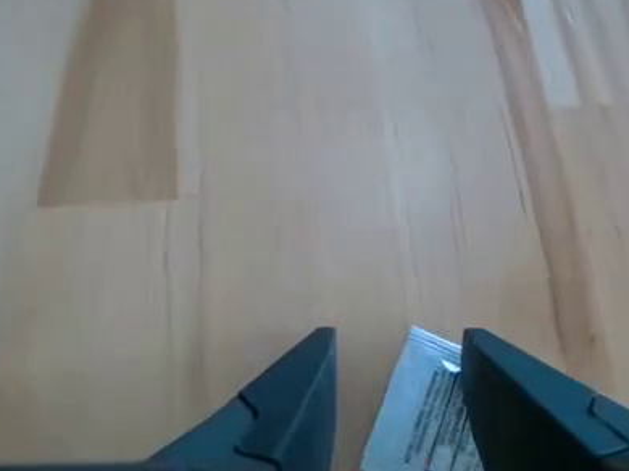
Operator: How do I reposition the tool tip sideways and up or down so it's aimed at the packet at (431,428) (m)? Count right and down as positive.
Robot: (+0.005, +0.012)
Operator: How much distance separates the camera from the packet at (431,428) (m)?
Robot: 0.103
